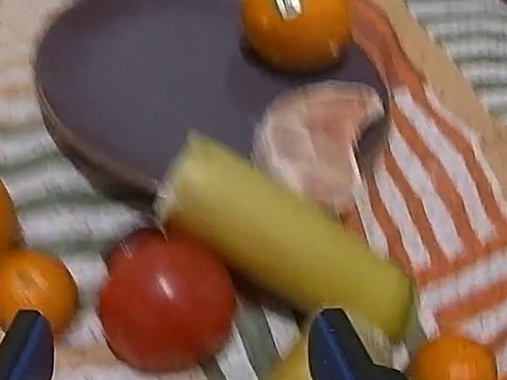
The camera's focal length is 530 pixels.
Question: If only the left half of the picture were kept, would the red tomato at pixel [165, 305] be cropped out?
Answer: No.

Question: Which way should the camera turn, right or left, for the red tomato at pixel [165, 305] to still be visible after whatever is at the centre of the current view has left the frame?
Answer: Left.

